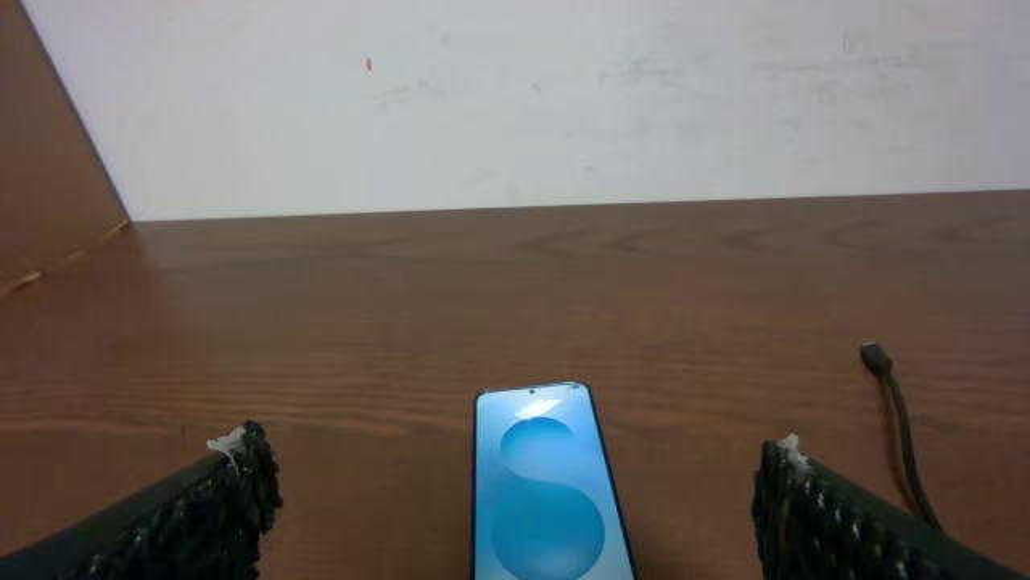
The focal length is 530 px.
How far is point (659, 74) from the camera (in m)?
0.528
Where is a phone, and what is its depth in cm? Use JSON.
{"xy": [549, 530], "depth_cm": 24.7}
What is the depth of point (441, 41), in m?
0.522
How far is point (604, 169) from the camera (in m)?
0.583
